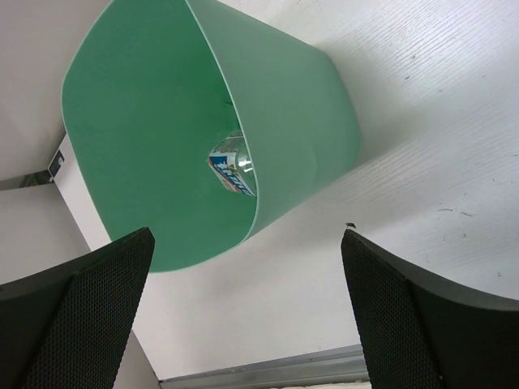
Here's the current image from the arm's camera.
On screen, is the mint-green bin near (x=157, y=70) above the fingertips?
yes
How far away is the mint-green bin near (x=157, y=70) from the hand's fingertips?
257 mm
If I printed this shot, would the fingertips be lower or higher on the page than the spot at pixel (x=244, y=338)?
higher
